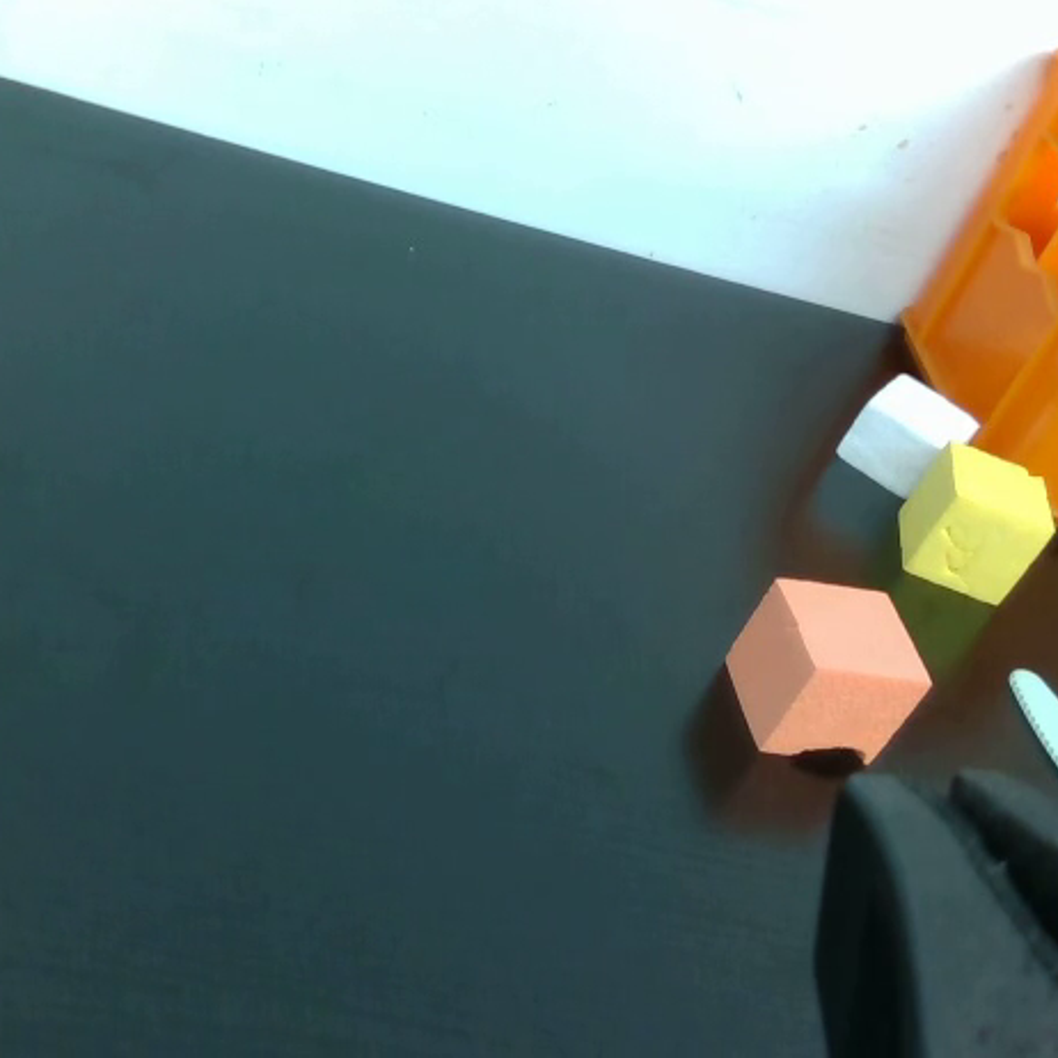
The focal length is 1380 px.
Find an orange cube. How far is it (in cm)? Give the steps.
Position in the image: (823, 669)
Endpoints: (728, 658), (929, 689)
Size in the image = sqrt((929 - 728)^2 + (689 - 658)^2) = 203 px
Physical size: about 6.0 cm
Distance = focal length * physical size / size in the image = 1380 * 6.0 / 203 = 40.8 cm
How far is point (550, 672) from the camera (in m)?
0.409
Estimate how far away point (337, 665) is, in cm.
38.6
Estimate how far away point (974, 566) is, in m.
0.497
